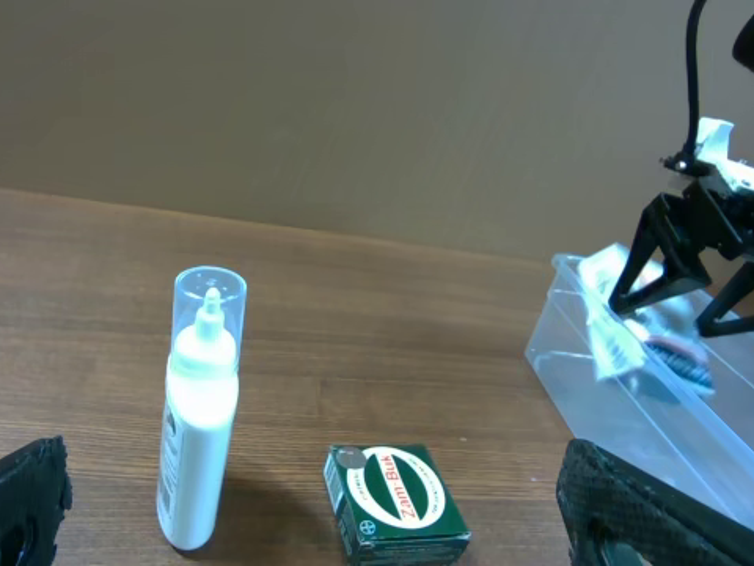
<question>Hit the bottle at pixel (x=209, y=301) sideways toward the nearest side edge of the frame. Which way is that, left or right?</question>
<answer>left</answer>
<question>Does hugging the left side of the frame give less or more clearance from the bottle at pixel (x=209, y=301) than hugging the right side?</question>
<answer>less</answer>
